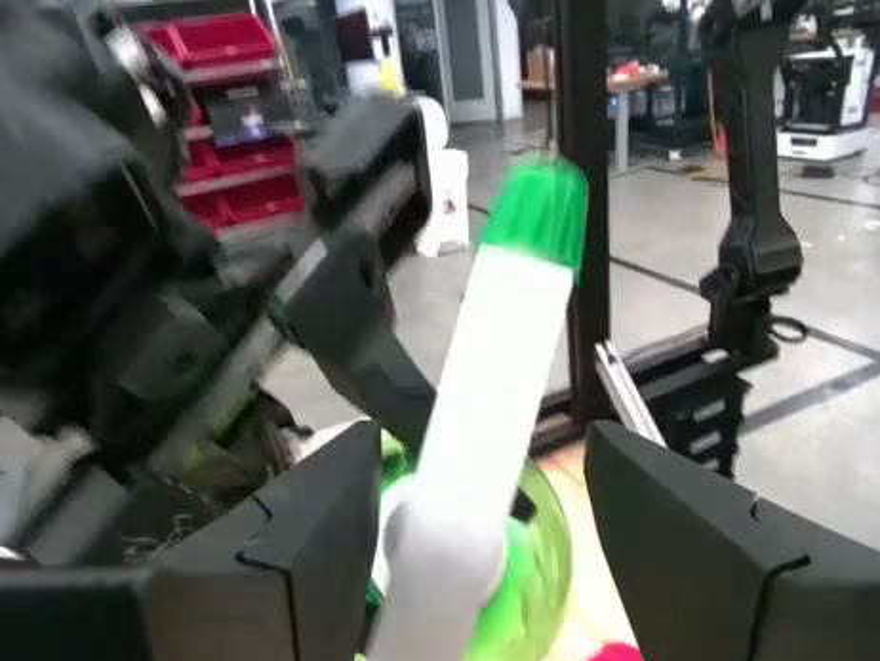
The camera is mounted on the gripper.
Query: Estimate the gripper-frame move that brings the fingertips to the green cap @ (x=538, y=216). A rough figure will do.
Result: right 0 cm, then up 4 cm, then back 1 cm
